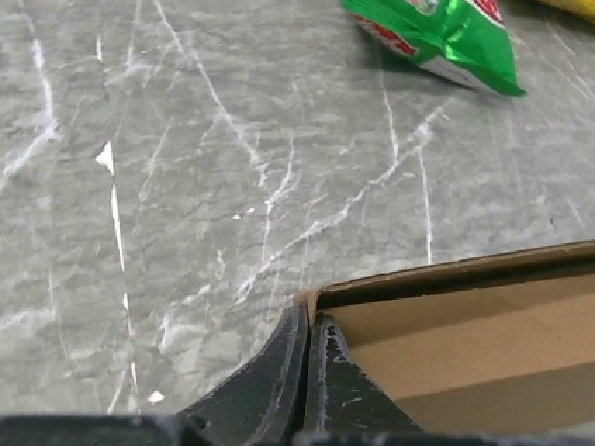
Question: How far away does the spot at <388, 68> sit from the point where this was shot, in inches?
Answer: approximately 18.7 inches

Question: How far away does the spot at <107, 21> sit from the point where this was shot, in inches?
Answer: approximately 17.4 inches

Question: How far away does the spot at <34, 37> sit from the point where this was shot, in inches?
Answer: approximately 16.3 inches

